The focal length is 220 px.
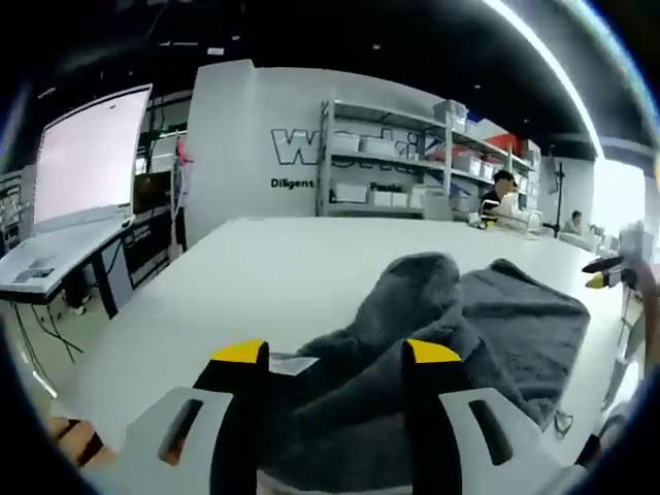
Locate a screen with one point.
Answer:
(87, 155)

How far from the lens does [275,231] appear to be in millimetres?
753

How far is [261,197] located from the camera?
2.534 m

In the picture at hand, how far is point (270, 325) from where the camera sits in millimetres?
254

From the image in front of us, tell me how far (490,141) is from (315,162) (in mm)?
3743

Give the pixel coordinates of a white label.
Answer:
[294,363]

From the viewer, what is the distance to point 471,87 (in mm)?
2170

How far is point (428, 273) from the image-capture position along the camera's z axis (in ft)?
0.891

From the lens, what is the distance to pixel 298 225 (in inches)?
34.85

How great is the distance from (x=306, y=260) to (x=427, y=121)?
2.623 m

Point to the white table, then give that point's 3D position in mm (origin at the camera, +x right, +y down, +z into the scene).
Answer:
(258,278), at (-138, 55, 379)

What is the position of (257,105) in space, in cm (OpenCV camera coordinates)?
(-94.8, -176.3, 215.8)

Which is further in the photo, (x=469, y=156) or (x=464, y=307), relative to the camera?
(x=469, y=156)

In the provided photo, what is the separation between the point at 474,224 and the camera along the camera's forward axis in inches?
44.98

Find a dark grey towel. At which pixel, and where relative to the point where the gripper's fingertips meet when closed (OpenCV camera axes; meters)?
(464, 320), offset (0.147, 0.029, 0.077)

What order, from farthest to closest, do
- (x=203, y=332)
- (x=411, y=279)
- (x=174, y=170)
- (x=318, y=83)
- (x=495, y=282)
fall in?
(x=318, y=83) > (x=174, y=170) > (x=495, y=282) > (x=411, y=279) > (x=203, y=332)

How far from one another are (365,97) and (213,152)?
213.1cm

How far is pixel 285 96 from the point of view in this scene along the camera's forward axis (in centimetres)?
223.5

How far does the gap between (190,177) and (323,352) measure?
2.708 m

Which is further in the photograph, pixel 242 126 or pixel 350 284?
pixel 242 126

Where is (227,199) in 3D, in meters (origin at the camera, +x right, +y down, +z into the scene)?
(-1.280, -0.589, 2.357)
